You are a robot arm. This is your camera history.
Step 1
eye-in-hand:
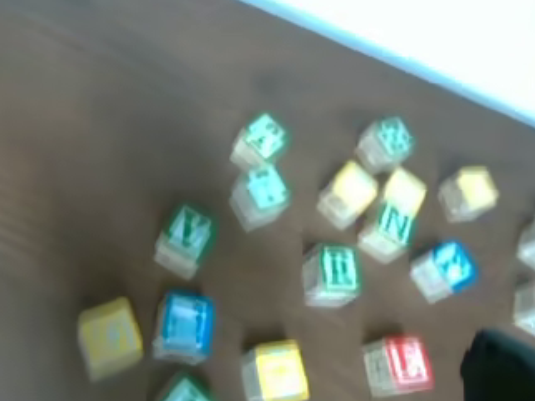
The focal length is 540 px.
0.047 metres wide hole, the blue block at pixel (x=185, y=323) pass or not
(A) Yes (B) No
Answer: (A)
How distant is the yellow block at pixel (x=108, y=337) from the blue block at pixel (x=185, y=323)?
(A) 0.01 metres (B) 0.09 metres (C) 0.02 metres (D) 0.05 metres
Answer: (D)
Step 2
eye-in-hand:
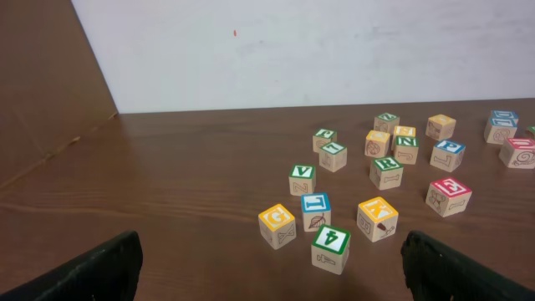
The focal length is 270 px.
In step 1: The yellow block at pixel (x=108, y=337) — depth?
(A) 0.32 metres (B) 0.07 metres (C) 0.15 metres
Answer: (A)
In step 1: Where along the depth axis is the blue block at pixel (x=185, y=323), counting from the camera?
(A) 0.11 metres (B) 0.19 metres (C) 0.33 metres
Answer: (C)
